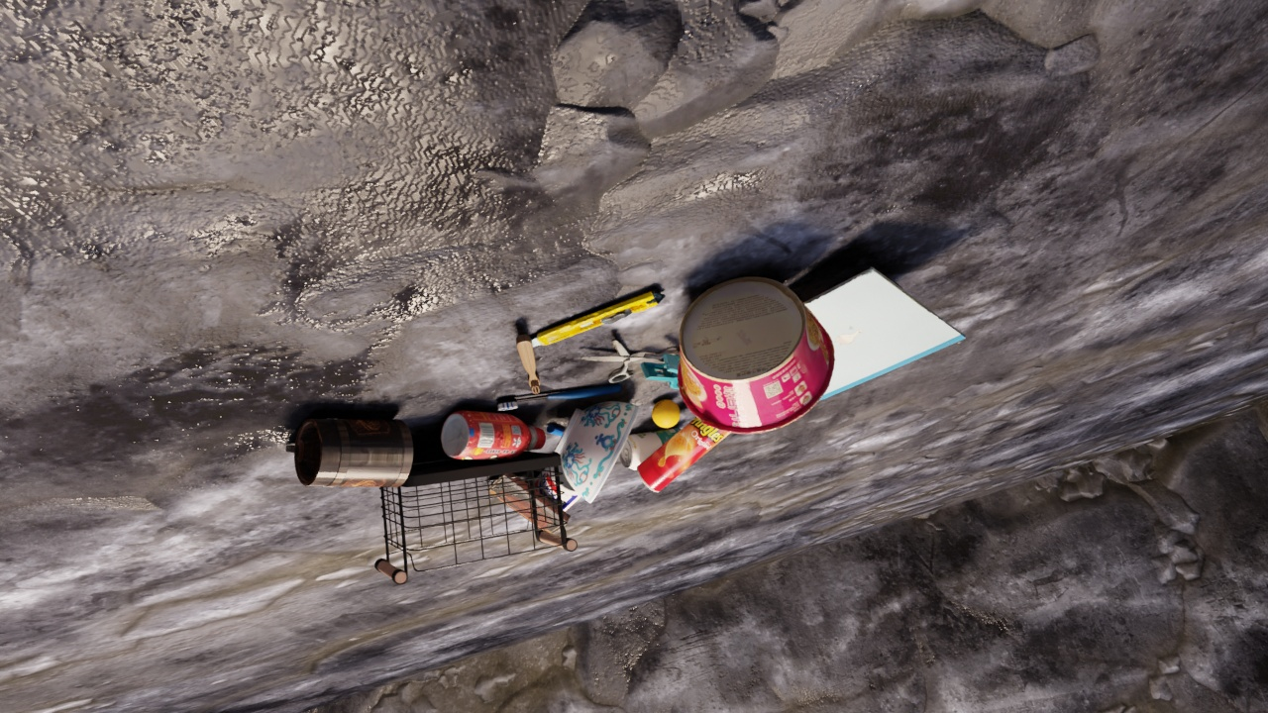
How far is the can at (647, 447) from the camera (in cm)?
139.7
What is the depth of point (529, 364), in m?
1.014
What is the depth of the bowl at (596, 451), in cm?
121.3
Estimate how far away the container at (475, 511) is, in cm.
118.7
